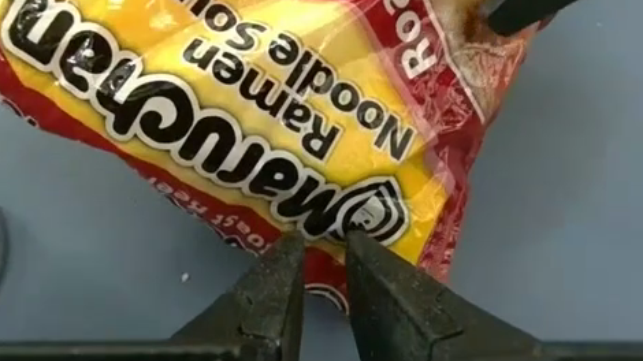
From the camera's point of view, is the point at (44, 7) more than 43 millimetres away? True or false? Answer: True
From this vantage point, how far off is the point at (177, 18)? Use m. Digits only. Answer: 0.092
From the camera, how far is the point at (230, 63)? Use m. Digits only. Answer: 0.095
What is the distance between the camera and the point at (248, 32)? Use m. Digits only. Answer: 0.097
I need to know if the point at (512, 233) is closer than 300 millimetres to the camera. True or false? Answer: True
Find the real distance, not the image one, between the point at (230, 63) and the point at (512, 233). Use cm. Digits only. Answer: 10.1
